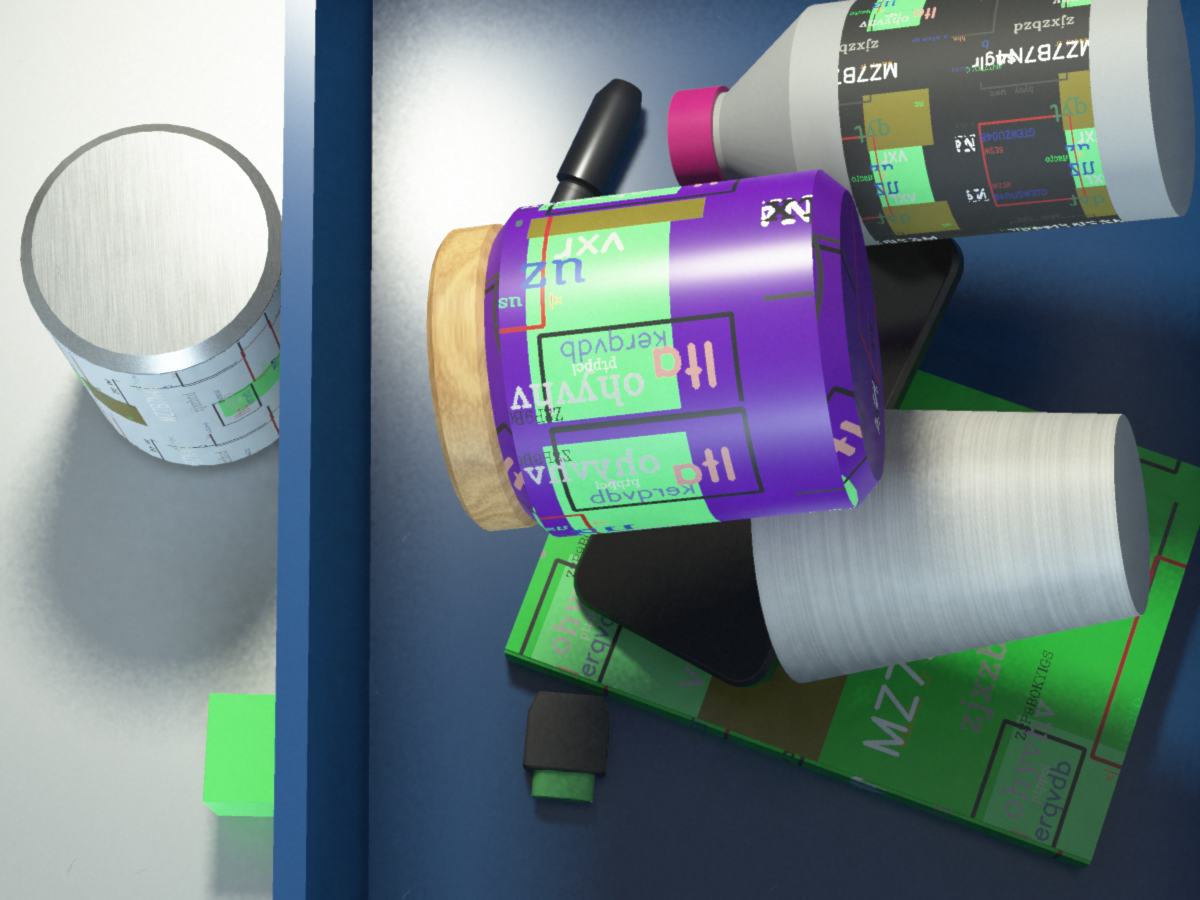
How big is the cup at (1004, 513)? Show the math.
Actual span ≈ 10.9 cm
Endpoints: (755, 563), (1143, 486)
Apparent span = √((1143 − 755)² + (563 − 486)²) = 396 px
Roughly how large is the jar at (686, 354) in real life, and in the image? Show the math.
Actual span ≈ 11.9 cm
Endpoints: (430, 383), (877, 334)
Apparent span = √((877 − 430)² + (383 − 334)²) = 450 px
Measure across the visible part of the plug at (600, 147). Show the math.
Actual span ≈ 1.6 cm
Endpoints: (575, 135), (621, 157)
Apparent span = √((621 − 575)² + (157 − 135)²) = 51 px
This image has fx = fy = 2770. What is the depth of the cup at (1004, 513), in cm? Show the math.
Distance from the camera = focal length × actual span ÷ apparent span = 2770 × 10.9 ÷ 396 = 76.2 cm
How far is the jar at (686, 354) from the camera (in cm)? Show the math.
Distance from the camera = focal length × actual span ÷ apparent span = 2770 × 11.9 ÷ 450 = 73.3 cm
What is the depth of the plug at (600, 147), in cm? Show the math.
Distance from the camera = focal length × actual span ÷ apparent span = 2770 × 1.6 ÷ 51 = 86.9 cm
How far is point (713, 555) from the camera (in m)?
0.815
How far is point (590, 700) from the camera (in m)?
0.835
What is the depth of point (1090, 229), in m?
0.882
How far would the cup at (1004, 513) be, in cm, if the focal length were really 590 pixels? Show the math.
Distance from the camera = focal length × actual span ÷ apparent span = 590 × 10.9 ÷ 396 = 16.2 cm
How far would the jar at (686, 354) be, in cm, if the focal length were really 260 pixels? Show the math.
Distance from the camera = focal length × actual span ÷ apparent span = 260 × 11.9 ÷ 450 = 6.9 cm
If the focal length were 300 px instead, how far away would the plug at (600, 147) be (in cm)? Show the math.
Distance from the camera = focal length × actual span ÷ apparent span = 300 × 1.6 ÷ 51 = 9.4 cm
